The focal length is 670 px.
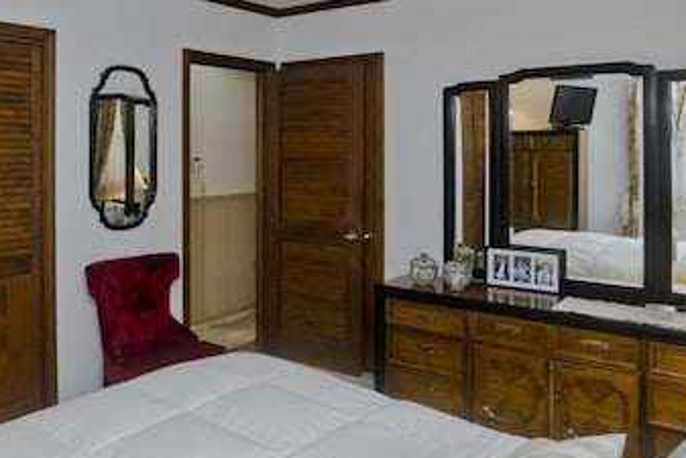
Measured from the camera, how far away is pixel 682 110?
11.1 feet

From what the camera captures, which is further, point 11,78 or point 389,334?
point 389,334

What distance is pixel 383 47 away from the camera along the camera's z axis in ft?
13.8

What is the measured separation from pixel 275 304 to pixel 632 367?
236cm

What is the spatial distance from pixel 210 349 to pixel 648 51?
2665 millimetres

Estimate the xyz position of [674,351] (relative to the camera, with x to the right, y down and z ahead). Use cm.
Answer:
(136, 50, 305)

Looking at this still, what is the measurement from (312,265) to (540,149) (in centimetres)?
167

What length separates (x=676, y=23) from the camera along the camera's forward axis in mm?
3370

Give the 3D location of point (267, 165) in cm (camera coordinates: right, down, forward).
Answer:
(-54, -45, 467)

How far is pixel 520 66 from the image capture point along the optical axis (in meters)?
3.78

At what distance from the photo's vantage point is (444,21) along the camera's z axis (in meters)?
3.98

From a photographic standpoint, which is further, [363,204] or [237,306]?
[237,306]

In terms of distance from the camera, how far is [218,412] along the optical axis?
2.03 meters

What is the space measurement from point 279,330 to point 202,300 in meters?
1.01

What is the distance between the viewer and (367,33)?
4262mm

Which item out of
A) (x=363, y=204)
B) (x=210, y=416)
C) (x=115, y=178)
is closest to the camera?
(x=210, y=416)

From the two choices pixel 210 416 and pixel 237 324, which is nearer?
pixel 210 416

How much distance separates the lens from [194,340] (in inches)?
141

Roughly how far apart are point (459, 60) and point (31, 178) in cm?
248

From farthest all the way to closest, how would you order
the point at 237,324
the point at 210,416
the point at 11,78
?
the point at 237,324, the point at 11,78, the point at 210,416

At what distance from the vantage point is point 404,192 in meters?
4.23

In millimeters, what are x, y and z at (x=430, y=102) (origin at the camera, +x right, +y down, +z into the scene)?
(516, -771, 4084)

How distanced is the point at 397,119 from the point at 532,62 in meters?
0.86
